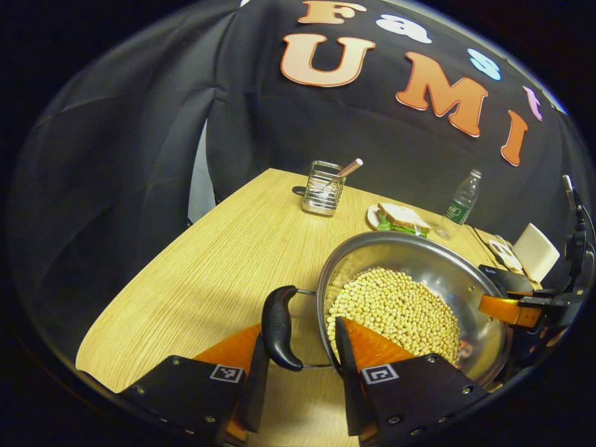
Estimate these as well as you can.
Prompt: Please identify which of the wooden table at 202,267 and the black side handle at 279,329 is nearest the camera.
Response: That would be the black side handle.

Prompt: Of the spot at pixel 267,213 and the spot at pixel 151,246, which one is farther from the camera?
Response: Looks like the spot at pixel 151,246.

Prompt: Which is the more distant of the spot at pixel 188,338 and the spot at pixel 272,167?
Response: The spot at pixel 272,167, it's more distant.

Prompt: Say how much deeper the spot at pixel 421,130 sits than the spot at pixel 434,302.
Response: 309 millimeters.

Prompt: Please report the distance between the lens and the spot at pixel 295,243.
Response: Around 315 millimeters.

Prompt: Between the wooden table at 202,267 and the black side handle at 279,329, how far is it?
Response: About 160 millimeters.

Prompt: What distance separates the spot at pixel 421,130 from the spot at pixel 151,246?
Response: Around 1046 millimeters.

